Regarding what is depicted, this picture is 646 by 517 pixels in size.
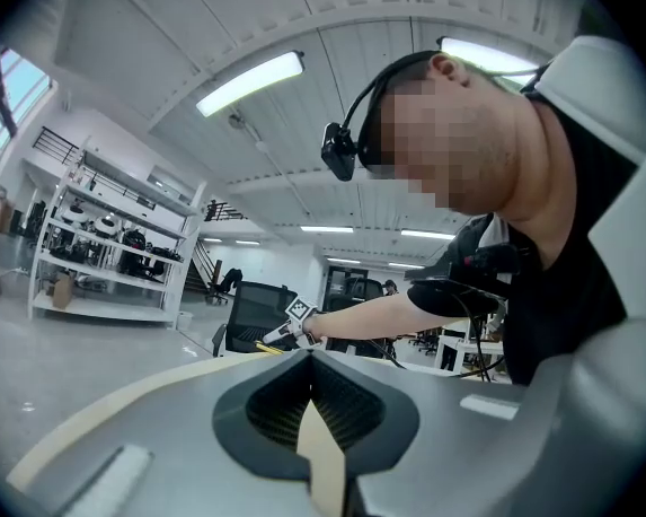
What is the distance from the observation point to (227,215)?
17.119 ft

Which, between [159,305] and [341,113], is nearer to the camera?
[341,113]

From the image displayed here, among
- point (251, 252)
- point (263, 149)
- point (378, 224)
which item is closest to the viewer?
point (263, 149)

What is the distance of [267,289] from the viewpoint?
4.022ft

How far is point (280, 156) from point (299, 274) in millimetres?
3255

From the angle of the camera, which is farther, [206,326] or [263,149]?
[206,326]

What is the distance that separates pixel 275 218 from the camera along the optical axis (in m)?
4.608

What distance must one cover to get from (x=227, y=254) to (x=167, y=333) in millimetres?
4136

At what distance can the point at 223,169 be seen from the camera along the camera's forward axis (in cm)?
275.0

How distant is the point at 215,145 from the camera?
211.9 centimetres

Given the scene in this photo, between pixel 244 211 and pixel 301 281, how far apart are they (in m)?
2.455

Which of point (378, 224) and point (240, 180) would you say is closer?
point (240, 180)

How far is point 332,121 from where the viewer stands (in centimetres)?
171.0

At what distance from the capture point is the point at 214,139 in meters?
1.999

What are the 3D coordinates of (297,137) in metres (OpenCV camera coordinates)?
(-0.320, -1.632, 1.999)

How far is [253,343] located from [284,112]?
2.391 meters

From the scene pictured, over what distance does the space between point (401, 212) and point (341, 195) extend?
129.8 cm

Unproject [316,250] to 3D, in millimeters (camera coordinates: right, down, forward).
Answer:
(-206, -264, 5227)

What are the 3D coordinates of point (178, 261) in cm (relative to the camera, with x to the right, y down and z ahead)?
(-213.7, 2.6, 203.1)

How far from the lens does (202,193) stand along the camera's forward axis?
8.692ft

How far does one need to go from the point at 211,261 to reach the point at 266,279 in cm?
251.4

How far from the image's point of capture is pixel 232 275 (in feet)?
14.746

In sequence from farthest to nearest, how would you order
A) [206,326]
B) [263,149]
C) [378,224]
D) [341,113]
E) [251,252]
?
[251,252], [378,224], [206,326], [263,149], [341,113]
